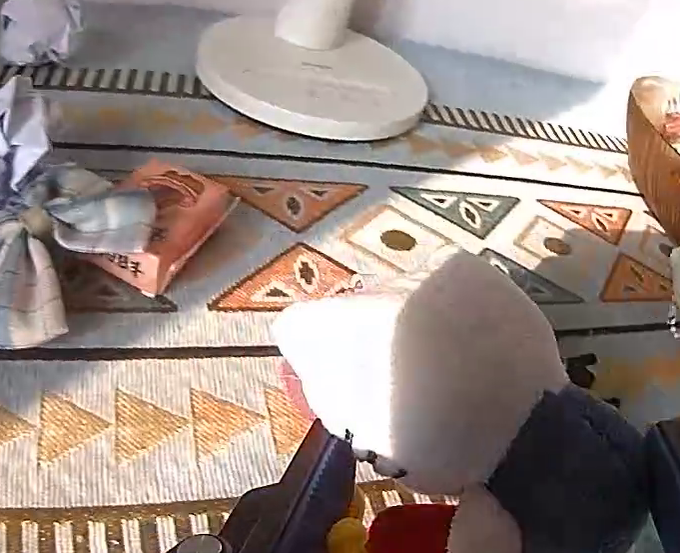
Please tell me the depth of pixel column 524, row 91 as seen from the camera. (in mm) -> 495 mm or so.
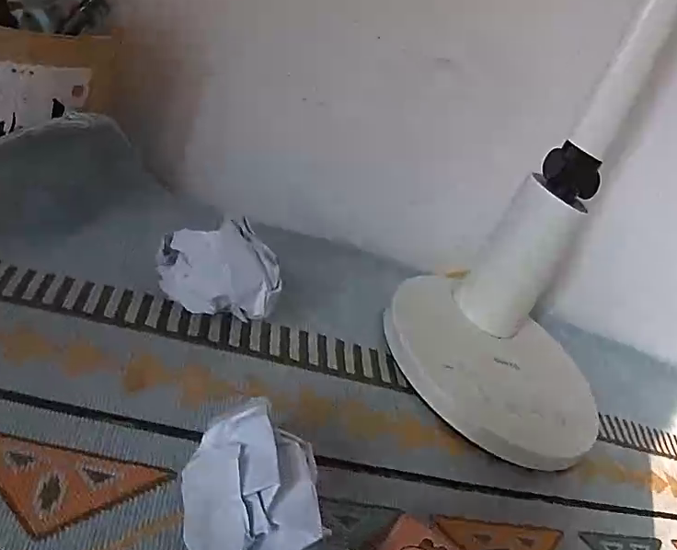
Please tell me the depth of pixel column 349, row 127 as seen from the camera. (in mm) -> 362 mm or so.
